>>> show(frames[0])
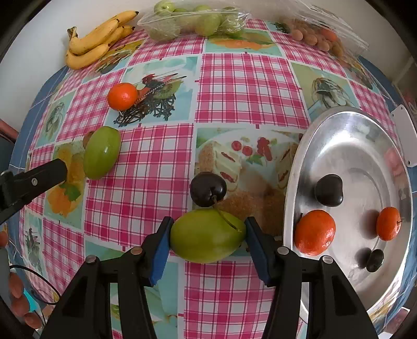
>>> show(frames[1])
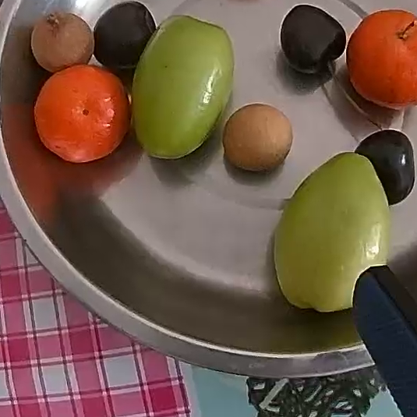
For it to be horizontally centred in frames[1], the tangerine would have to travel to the right.
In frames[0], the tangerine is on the right.
